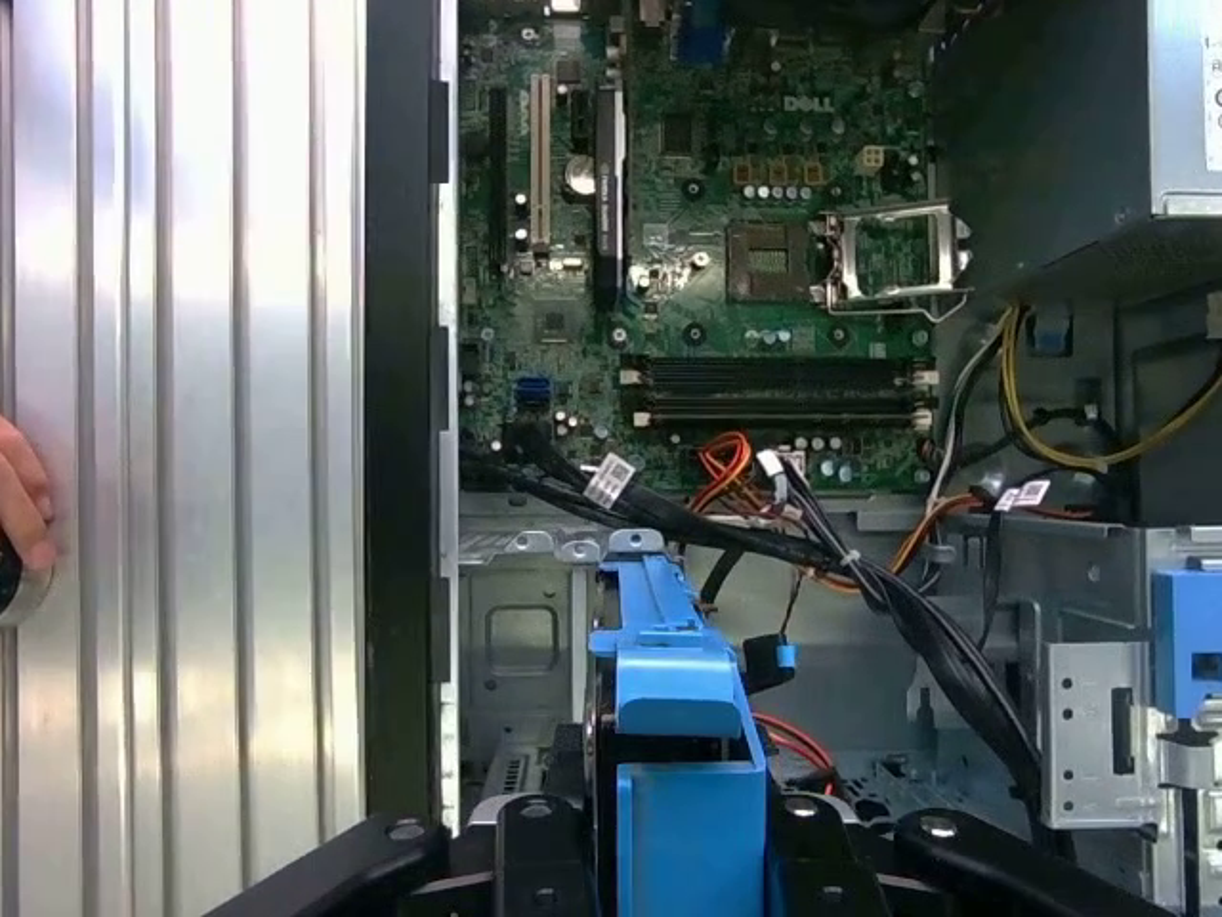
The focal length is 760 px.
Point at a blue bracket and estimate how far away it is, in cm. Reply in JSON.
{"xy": [1186, 593], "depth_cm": 23.9}
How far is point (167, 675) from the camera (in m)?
0.390
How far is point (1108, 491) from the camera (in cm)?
38.9
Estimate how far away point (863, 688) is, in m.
0.406
